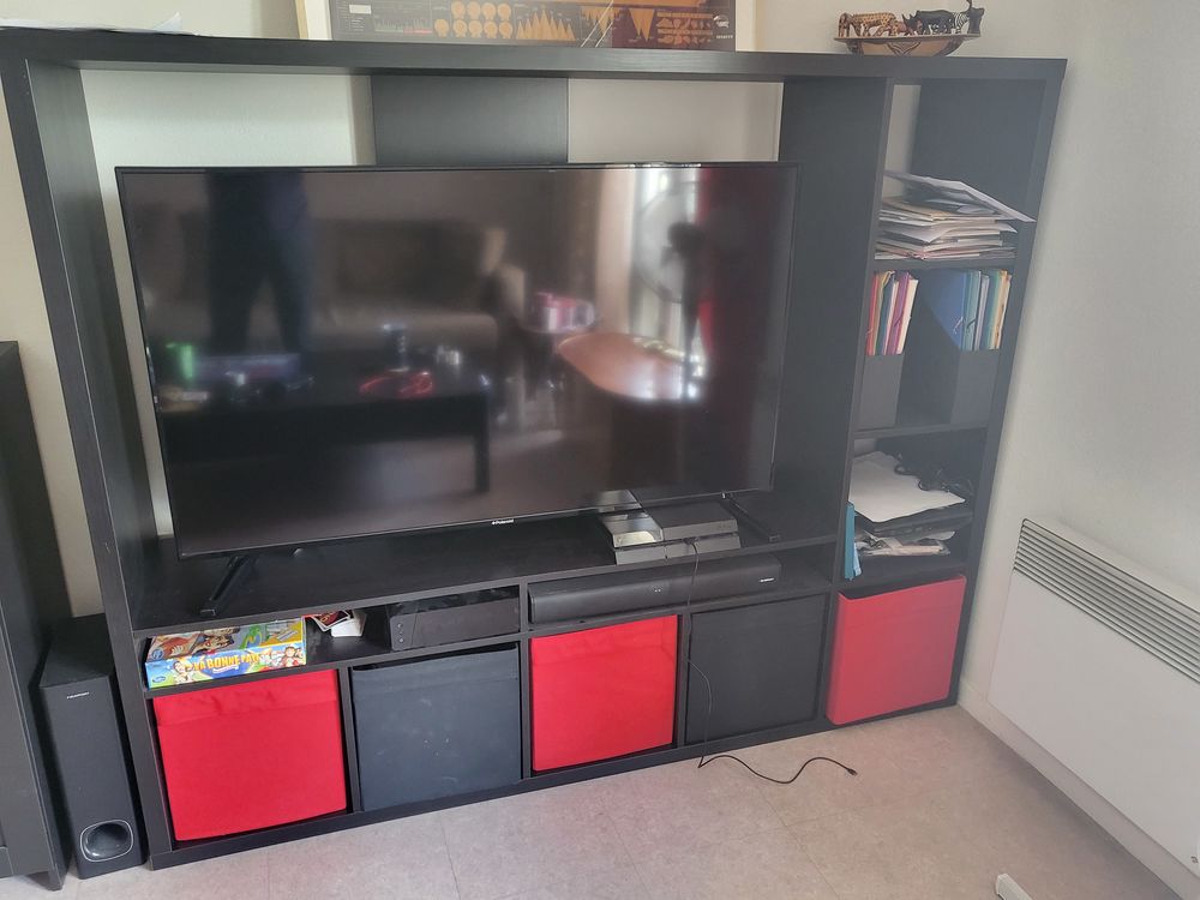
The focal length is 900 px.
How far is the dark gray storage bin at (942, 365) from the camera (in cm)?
204.6
